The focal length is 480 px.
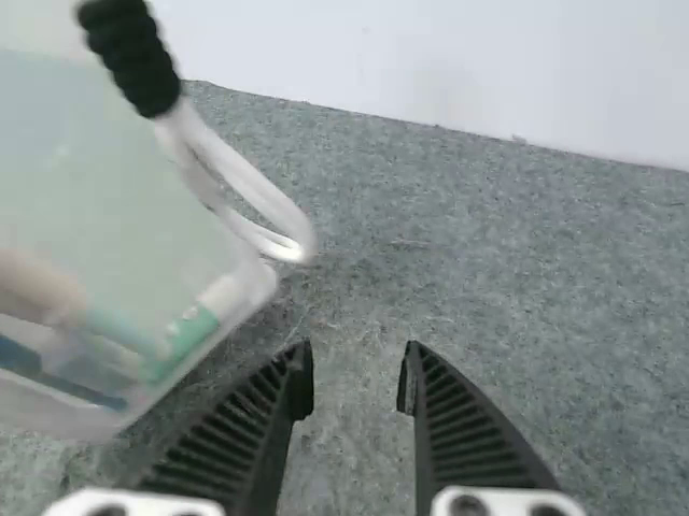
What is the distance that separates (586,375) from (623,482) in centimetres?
5.5

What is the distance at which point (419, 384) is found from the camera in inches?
3.98

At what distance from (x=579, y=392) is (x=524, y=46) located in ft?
0.737

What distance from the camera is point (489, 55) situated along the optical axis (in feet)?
1.123

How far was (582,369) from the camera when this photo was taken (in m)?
0.271

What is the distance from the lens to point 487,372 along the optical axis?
271 millimetres

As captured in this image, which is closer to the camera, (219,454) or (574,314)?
(219,454)

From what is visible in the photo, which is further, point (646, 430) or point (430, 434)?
point (646, 430)

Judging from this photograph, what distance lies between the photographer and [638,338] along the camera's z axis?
0.919 feet

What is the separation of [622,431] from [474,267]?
0.398 feet

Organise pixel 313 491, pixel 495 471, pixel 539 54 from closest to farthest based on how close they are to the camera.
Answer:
pixel 495 471 < pixel 313 491 < pixel 539 54

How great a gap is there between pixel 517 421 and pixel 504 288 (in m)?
0.083

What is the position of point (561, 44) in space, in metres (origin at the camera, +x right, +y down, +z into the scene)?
(0.135, -0.140, 0.317)

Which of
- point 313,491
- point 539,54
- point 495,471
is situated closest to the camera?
point 495,471

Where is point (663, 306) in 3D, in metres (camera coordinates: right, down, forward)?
(0.185, 0.029, 0.291)

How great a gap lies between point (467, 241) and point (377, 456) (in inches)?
5.99

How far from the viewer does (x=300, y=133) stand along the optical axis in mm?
406

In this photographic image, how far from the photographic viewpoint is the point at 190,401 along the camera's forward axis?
27.0 centimetres

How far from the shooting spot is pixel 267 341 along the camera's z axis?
28.8cm

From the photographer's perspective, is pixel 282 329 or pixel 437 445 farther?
pixel 282 329

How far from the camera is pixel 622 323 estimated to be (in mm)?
286

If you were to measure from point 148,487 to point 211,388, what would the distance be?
0.642 feet

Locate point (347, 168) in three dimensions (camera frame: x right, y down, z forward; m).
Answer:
(-0.005, -0.071, 0.376)
